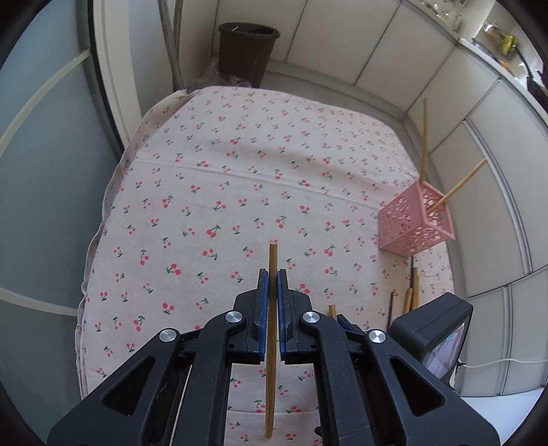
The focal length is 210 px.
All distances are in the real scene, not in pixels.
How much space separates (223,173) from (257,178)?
48mm

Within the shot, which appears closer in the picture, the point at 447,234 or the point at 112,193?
the point at 447,234

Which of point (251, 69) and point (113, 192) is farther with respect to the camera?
point (251, 69)

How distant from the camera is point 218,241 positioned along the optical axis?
0.24m

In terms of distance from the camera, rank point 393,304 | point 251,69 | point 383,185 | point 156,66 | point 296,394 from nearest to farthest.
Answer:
point 296,394 < point 393,304 < point 383,185 < point 156,66 < point 251,69

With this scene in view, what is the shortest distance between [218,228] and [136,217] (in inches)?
4.31

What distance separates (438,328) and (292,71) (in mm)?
1209

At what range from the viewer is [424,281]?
290 millimetres

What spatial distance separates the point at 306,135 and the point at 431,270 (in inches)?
13.35

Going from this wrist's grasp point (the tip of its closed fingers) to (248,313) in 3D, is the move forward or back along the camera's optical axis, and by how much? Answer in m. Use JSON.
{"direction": "back", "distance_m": 0.049}

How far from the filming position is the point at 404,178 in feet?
1.22

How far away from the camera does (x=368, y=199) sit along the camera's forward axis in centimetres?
32.9

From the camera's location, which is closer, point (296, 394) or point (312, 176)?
point (296, 394)

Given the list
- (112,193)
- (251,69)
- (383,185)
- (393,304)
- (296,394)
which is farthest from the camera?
(251,69)

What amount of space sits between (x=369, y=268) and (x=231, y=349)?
0.26m

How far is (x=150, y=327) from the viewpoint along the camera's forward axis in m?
0.18

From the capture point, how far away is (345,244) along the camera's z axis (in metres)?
0.28

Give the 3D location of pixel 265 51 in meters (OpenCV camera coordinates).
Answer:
(-0.031, -0.682, 0.633)

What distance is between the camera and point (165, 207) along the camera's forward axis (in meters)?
0.24

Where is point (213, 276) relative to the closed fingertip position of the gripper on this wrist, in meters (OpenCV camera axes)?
(-0.067, 0.023, 0.093)

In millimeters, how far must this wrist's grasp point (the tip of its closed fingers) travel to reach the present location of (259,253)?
119

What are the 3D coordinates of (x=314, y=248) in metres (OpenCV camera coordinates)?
(0.053, 0.032, 0.268)

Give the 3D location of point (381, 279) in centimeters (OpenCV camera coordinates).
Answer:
(15.5, 8.0, 27.1)

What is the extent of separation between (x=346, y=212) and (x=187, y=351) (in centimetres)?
28.7

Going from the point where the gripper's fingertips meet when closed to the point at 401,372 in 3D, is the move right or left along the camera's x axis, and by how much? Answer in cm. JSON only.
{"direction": "right", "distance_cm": 4.2}

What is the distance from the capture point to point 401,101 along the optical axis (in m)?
0.94

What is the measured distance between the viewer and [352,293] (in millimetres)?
253
